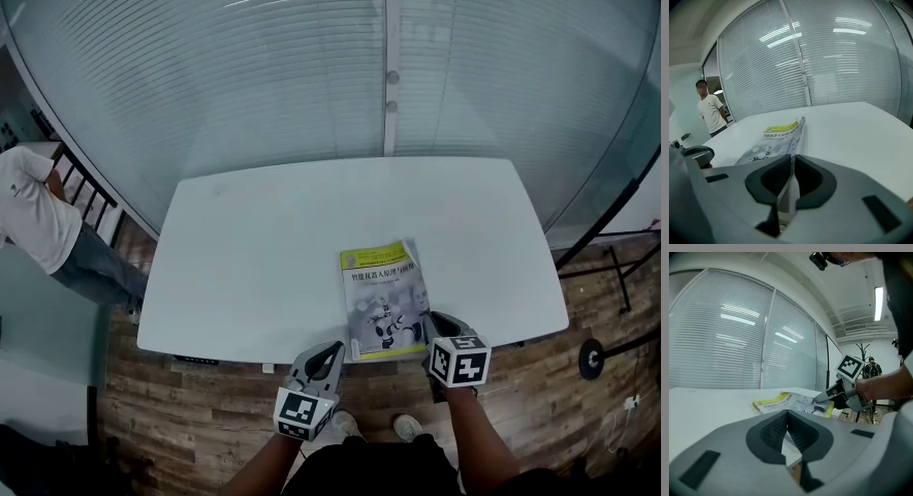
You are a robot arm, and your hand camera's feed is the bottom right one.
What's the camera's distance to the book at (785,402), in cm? ~30.2 centimetres
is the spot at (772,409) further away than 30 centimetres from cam No
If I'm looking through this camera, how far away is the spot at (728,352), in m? ~0.445 metres
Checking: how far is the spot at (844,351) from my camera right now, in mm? ~2563 millimetres
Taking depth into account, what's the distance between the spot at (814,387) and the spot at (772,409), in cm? ~123.9 centimetres
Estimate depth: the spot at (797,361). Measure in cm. ~98.5 centimetres
